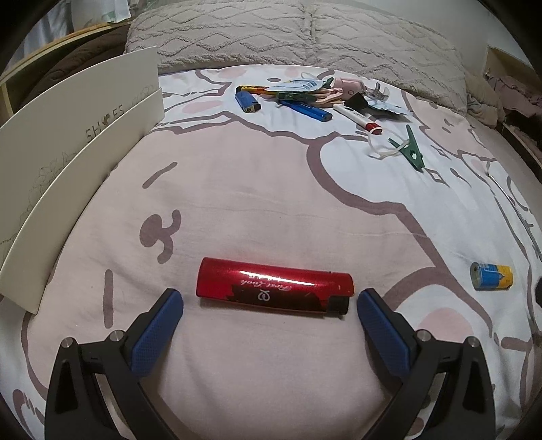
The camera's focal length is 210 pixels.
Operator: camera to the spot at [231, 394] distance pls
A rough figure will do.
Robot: Looks like 6 cm.
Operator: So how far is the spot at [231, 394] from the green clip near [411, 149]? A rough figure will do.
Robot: roughly 24 cm
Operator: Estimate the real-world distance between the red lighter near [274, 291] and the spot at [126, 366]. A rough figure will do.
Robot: My estimate is 7 cm.
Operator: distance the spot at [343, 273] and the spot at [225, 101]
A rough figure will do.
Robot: My estimate is 28 cm.
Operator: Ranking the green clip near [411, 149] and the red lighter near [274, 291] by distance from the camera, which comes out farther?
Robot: The green clip is further away.
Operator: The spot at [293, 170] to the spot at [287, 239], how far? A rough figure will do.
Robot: Estimated: 6 cm.
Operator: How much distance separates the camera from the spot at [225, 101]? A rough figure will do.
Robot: It's about 25 cm away.
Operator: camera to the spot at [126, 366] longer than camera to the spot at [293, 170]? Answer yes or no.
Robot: no
